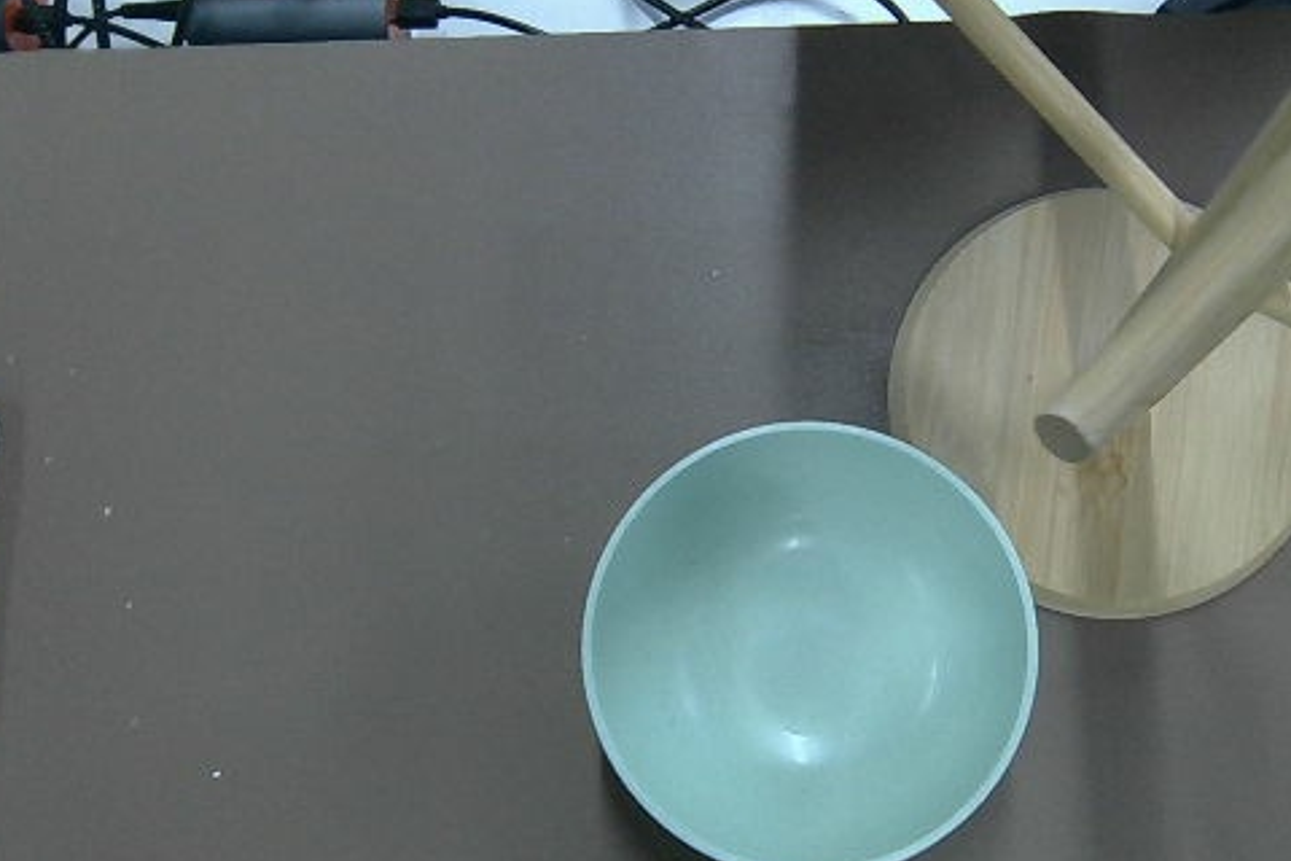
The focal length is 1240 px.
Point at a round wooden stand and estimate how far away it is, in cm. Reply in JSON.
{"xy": [1176, 512], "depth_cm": 41.5}
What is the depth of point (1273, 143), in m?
0.225
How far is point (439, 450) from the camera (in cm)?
43.9
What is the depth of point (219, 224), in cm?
45.7
